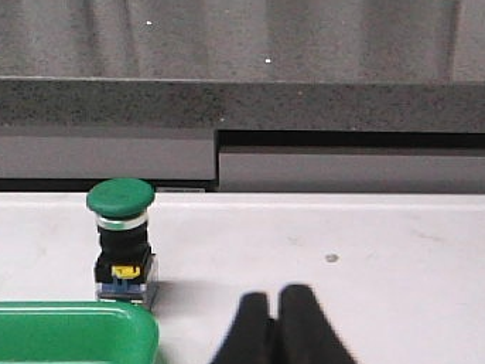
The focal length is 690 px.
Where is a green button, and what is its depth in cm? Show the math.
Pixel: (115, 198)
Edges: (86, 198), (153, 198)
Size in pixels = 153 − 86 = 67 px
True size ≈ 3.7 cm
Depth = focal length × true size ÷ size in pixels = 690 × 3.7 ÷ 67 = 38.1 cm
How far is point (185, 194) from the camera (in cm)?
56.0
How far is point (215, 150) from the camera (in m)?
0.557
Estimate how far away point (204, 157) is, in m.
0.559
